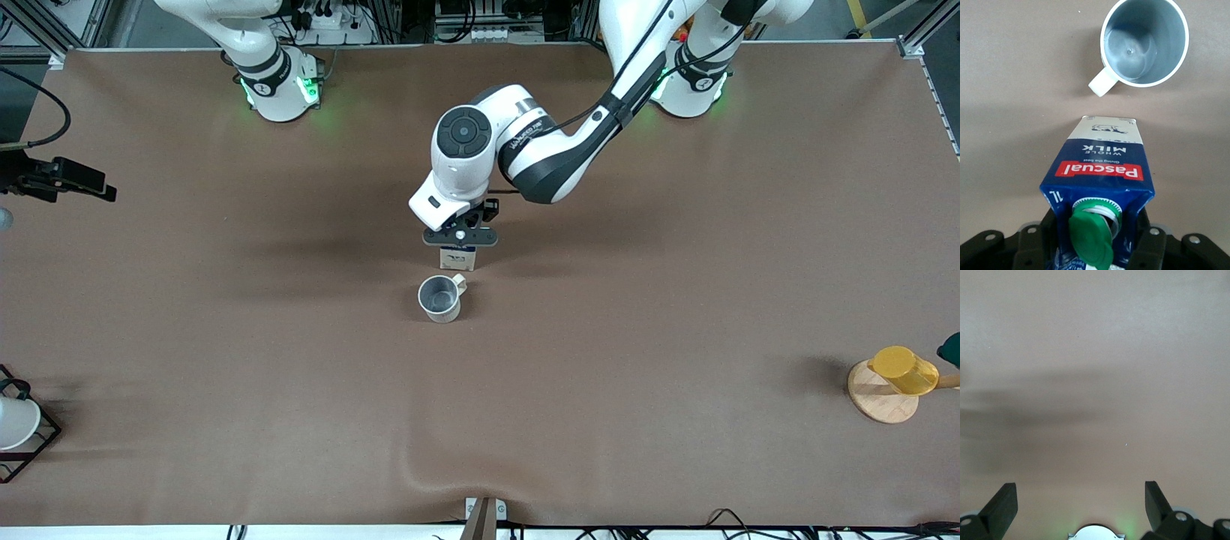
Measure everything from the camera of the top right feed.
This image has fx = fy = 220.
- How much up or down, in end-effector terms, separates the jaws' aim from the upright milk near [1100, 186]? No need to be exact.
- 4 centimeters up
